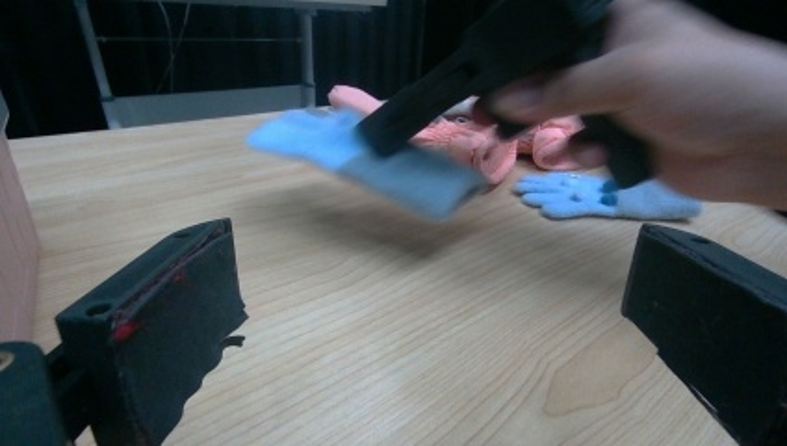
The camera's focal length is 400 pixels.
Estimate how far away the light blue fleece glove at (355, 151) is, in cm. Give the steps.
Physical size ≈ 13.0 cm
Edge pixels: (276, 119), (470, 197)
Size in the image = √((470 − 276)² + (197 − 119)²) = 209 px
Depth = focal length × physical size ÷ size in the image = 400 × 13.0 ÷ 209 = 24.9 cm
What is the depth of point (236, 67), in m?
1.700
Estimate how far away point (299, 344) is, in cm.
17.7
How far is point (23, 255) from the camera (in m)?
0.183
